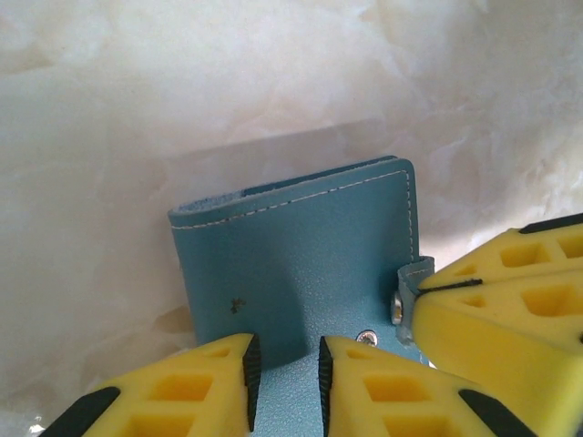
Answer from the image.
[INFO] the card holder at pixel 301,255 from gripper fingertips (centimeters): 2.6
